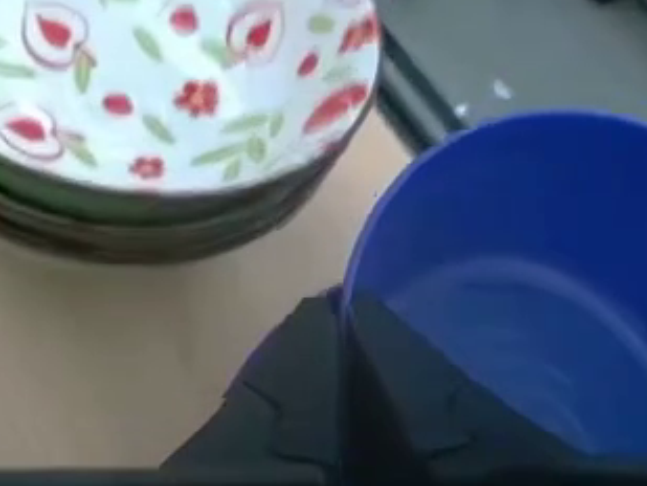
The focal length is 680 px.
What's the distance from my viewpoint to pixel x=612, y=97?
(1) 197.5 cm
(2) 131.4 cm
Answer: 1
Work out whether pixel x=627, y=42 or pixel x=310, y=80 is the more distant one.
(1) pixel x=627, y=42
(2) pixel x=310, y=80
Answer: 1
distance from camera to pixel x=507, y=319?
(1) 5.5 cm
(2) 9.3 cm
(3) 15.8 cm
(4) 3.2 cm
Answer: 3
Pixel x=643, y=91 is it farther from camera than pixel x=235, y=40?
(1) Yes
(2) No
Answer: 1
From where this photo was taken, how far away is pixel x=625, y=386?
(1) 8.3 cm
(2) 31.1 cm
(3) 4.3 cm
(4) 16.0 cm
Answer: 4
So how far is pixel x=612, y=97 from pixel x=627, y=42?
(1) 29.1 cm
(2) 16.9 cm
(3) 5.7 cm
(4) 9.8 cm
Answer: 1
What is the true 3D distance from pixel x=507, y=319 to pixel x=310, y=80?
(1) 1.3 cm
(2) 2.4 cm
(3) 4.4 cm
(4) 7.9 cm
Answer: 4
